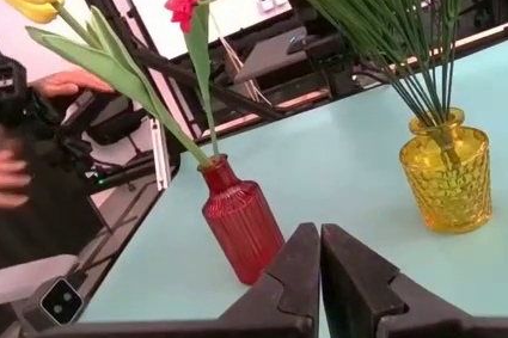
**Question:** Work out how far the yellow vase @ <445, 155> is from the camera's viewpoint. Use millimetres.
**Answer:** 307

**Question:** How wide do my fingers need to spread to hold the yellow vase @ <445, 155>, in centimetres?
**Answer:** 6.6

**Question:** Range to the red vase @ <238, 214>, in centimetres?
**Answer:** 34.6

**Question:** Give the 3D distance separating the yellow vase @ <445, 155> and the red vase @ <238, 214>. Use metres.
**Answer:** 0.181

